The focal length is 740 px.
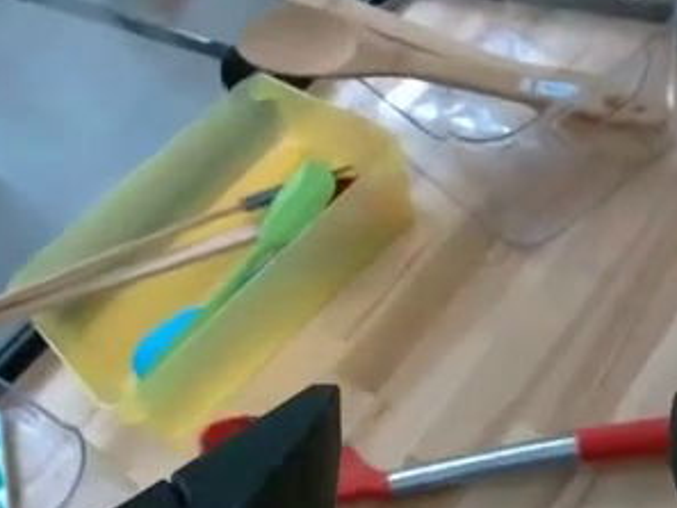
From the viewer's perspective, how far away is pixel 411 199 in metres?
0.555

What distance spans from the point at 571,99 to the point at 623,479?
259 millimetres

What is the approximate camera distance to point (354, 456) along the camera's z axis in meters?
0.427

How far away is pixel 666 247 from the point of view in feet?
1.436

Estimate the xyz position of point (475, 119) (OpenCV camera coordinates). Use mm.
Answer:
(109, -106, 583)

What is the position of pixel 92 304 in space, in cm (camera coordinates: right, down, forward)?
(-18.6, 4.0, 59.3)

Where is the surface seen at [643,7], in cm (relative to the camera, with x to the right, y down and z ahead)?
(24.8, -20.1, 58.4)

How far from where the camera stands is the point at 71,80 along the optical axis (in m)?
2.869

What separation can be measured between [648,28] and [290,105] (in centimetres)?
29.4

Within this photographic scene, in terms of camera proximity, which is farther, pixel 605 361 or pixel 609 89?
pixel 609 89

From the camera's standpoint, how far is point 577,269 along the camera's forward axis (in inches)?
17.86

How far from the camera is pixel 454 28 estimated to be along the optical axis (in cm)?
67.4

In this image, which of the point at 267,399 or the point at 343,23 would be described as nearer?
the point at 267,399

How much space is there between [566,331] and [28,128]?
2.680 metres

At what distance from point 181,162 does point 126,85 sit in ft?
7.282

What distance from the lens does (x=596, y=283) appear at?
0.442m

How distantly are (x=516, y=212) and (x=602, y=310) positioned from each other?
0.348ft

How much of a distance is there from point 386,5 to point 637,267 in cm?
40.4

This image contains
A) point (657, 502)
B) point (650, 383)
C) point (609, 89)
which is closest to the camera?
point (657, 502)

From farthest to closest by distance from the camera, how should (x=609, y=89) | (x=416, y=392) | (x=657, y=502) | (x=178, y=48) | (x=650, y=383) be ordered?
1. (x=178, y=48)
2. (x=609, y=89)
3. (x=416, y=392)
4. (x=650, y=383)
5. (x=657, y=502)

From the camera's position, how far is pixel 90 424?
0.537 metres

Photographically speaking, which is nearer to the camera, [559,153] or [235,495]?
[235,495]

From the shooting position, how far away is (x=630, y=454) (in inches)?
14.00
